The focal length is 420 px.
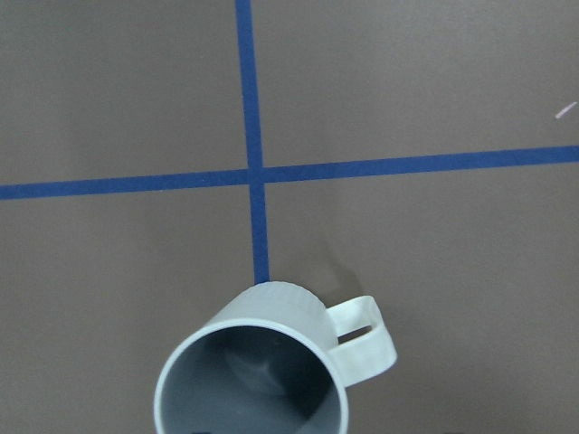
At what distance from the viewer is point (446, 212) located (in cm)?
26.0

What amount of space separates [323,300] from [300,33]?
0.171m

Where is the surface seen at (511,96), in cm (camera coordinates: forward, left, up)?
(25.3, -13.4, 7.2)

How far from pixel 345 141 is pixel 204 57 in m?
0.107

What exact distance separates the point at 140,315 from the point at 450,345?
0.204 metres

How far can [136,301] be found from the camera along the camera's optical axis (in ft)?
0.935

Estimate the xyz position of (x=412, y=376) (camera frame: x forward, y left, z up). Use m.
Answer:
(0.267, -0.078, -0.103)

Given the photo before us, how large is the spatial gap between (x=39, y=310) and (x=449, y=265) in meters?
0.279

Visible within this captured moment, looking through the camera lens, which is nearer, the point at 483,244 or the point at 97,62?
the point at 483,244

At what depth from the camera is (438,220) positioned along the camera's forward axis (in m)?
0.261

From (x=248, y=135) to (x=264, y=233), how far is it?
0.065 meters

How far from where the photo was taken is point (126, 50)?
278mm

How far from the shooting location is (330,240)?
0.883 feet

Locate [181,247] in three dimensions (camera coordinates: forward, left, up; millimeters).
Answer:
(280, 73, -21)

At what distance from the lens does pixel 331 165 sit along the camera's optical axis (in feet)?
0.875

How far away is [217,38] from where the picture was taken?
0.888ft

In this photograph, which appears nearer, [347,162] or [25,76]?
[347,162]

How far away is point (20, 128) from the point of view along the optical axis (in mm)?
288

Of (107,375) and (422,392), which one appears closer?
(422,392)

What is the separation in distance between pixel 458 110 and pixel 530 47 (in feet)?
0.183

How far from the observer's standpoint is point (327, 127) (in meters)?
0.266
